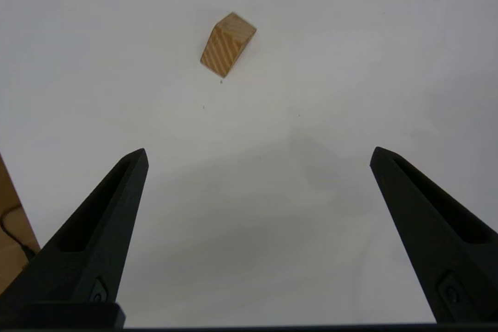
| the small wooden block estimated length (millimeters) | 47 |
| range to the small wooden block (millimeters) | 219 |
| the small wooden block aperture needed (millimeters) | 26 |
